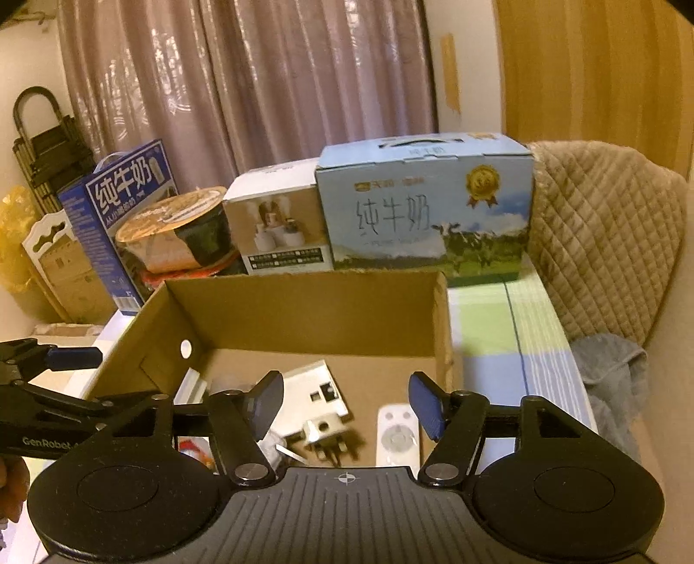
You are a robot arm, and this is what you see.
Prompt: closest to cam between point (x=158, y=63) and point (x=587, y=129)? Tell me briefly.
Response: Point (x=587, y=129) is nearer the lens.

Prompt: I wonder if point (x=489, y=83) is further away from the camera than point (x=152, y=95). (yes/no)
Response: No.

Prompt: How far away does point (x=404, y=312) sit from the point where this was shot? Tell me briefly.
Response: It's about 33.1cm away.

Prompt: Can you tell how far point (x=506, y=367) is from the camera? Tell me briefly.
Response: Depth: 34.6cm.

